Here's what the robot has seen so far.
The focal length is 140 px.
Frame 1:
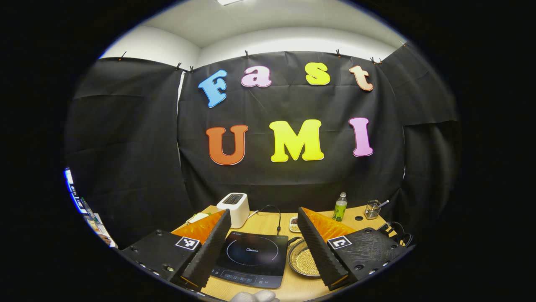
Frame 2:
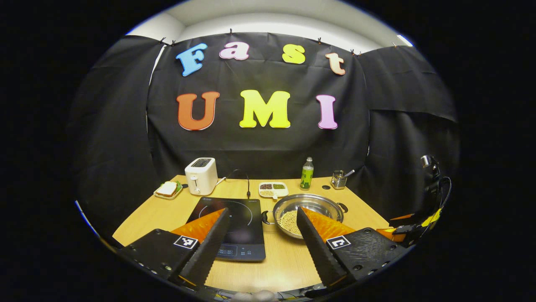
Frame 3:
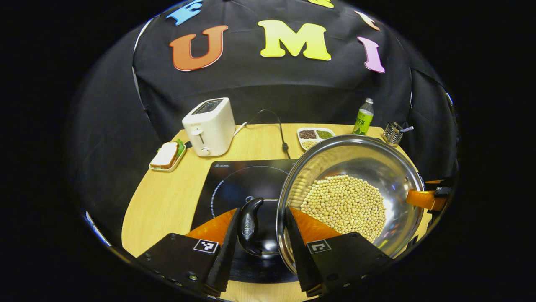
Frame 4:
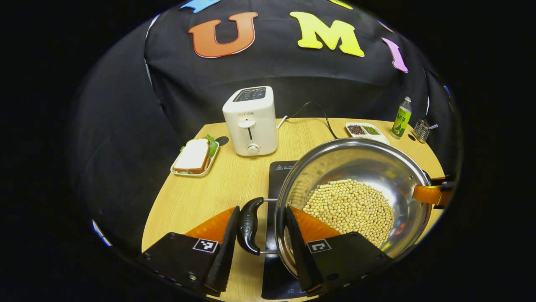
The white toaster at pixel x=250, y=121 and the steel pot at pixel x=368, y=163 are 252 millimetres apart.
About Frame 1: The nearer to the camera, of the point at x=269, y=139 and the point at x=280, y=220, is the point at x=280, y=220.
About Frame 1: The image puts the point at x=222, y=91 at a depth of 856 millimetres.
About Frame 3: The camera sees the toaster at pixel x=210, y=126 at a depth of 340 millimetres.
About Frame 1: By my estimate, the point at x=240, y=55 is 889 millimetres from the camera.
